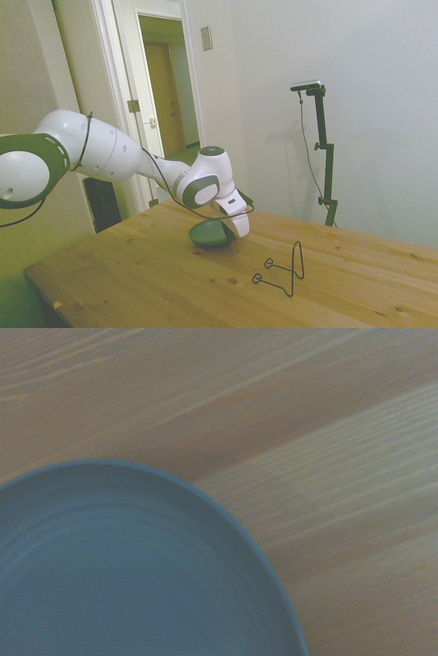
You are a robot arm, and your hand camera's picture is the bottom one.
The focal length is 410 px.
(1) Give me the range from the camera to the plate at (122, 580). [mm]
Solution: About 190 millimeters
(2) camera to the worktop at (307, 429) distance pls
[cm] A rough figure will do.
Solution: About 19 centimeters
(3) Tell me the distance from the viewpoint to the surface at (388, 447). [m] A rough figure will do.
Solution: About 0.18 meters
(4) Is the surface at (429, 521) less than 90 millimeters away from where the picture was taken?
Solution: No
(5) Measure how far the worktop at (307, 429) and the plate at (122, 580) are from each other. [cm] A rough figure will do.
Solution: About 11 centimeters
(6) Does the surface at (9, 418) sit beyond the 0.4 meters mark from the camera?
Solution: No
